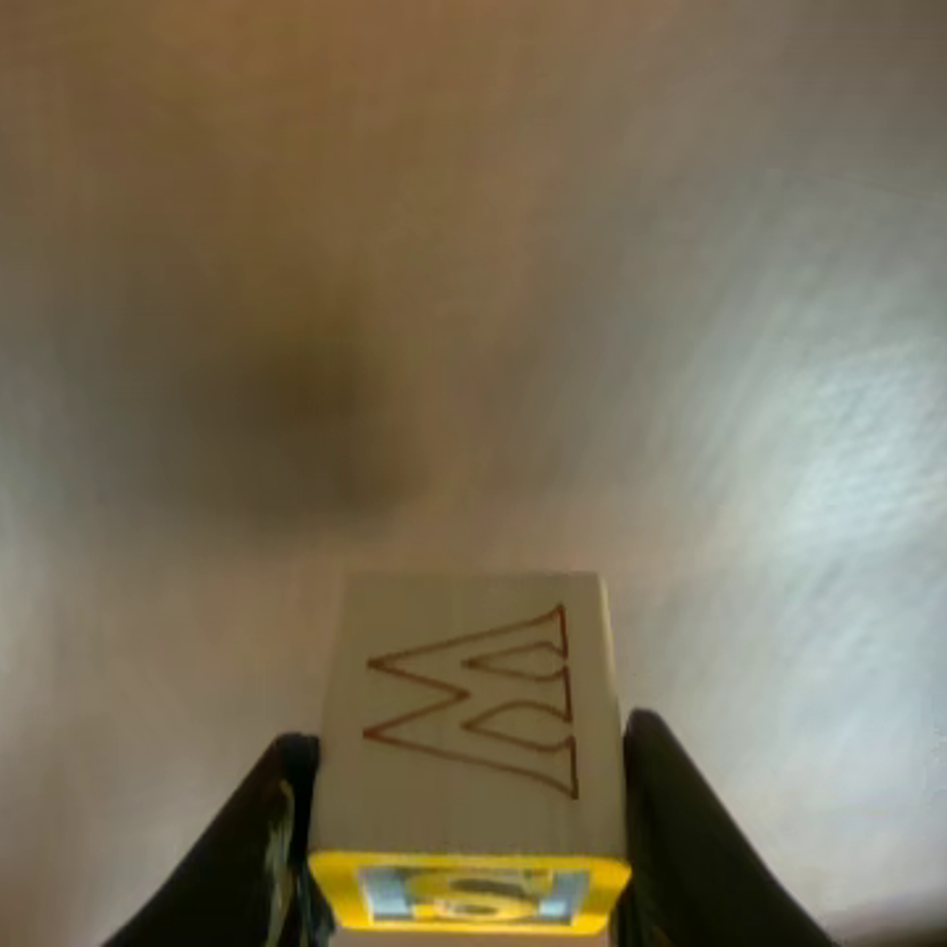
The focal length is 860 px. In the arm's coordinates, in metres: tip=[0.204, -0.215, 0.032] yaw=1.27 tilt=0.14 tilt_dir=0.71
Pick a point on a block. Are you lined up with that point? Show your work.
Block: pixel (466, 793)
Spot straight below the gripper: (439, 777)
Gap right in the picture ≈ 0.002 m
Gap up in the picture ≈ 0.012 m
Picture right, in the arm's axes = (cos(yaw), sin(yaw)) = (cos(1.27), sin(1.27)) = (0.296, 0.955)
Picture up, in the arm's axes = (-sin(yaw), cos(yaw)) = (-0.955, 0.296)
Move = gap right · picture right + gap up · picture up = 0.002 · (0.296, 0.955) + 0.012 · (-0.955, 0.296) = (-0.011, 0.005) m
Goal = tip + move = (0.204, -0.215) + (-0.011, 0.005) = (0.193, -0.210) m
Distance to move = √((-0.011)² + 0.005²) = 0.012 m
Lined up (within 0.02 m)? 0.012 < 0.02, so yes
